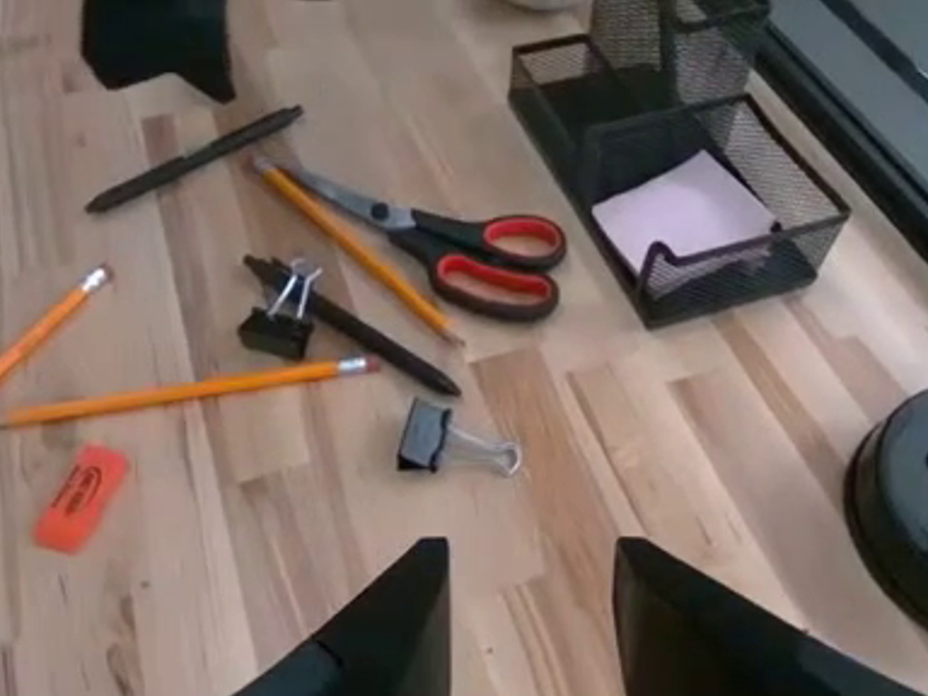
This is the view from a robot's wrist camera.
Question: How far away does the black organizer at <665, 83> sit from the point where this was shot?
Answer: ~43.2 cm

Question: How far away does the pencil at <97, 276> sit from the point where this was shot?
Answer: ~41.2 cm

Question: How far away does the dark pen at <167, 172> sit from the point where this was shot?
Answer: ~45.3 cm

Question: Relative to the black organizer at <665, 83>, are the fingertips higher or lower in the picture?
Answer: lower

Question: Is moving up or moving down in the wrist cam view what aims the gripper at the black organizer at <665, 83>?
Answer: up

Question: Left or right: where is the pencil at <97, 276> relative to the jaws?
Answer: left

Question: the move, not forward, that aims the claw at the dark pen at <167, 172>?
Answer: left 18.6 cm / up 3.7 cm

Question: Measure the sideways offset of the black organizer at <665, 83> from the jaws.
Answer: right 9.7 cm

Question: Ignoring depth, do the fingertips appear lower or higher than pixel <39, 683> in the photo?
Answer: higher

